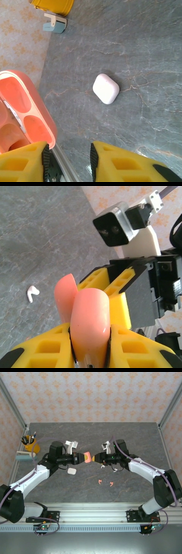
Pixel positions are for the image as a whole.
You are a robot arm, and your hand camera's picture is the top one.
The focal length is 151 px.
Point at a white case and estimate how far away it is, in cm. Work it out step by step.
Location: (106, 88)
Opposite edges: (98, 97), (112, 80)
Apparent span = √((112 − 98)² + (97 − 80)²) = 22 px
Actual span ≈ 4.3 cm
Distance = focal length × actual span ÷ apparent span = 151 × 4.3 ÷ 22 = 29.5 cm
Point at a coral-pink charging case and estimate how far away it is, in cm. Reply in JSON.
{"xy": [8, 112], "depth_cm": 11.5}
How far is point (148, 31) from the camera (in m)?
0.238
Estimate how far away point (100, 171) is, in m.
0.068
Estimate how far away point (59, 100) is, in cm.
47.8
